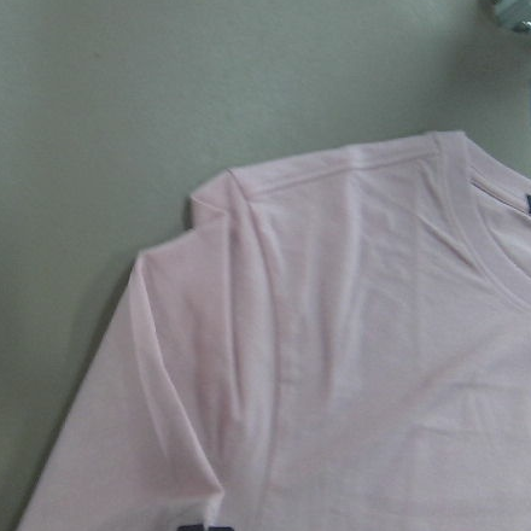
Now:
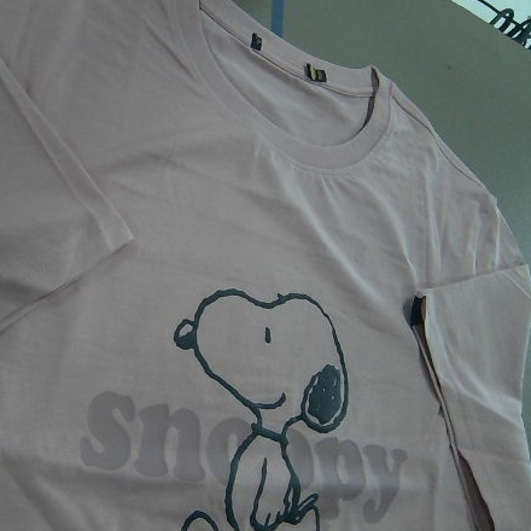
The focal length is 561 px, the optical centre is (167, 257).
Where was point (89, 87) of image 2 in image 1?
[380, 317]
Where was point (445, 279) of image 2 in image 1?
out of view
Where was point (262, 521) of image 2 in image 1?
out of view
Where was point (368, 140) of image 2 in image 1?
out of view
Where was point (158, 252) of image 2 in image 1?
[476, 500]
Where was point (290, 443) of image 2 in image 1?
out of view
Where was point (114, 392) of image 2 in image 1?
out of view
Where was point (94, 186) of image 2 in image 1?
[404, 437]
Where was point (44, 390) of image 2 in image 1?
out of view
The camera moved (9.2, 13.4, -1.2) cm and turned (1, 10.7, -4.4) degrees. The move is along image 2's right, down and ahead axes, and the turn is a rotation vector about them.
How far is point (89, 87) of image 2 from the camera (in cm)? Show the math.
In image 1: (380, 317)
Lens distortion: small
With the camera's turn undone = (380, 317) rotated by (-1, -10.7, 4.4) degrees = (262, 335)
Disparity in y = 335 - 87 = 248 px
Pixels from centre = 335 - 257 = 78 px
Depth = (focal length · move down - pixels from centre · move ahead) / disparity = (561 · 13.4 - 78 · (-1.2)) / 248 = (7517.4 - (-93.6)) / 248 = 7611 / 248 = 30.7 cm
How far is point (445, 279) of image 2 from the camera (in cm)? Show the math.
In image 1: out of view, so can't triangulate
Depth by eye ≈ 41.4 cm
